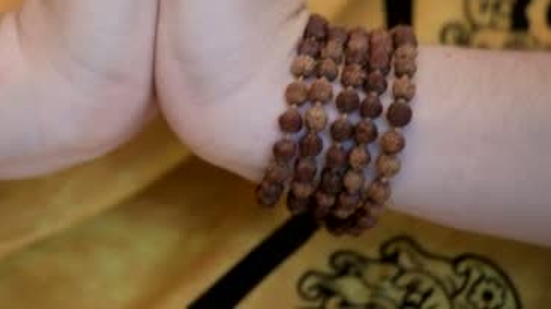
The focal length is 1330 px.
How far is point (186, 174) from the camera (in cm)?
48.0
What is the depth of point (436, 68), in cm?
42.7
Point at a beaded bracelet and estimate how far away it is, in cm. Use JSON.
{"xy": [341, 158], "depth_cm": 42.0}
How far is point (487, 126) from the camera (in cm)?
41.6
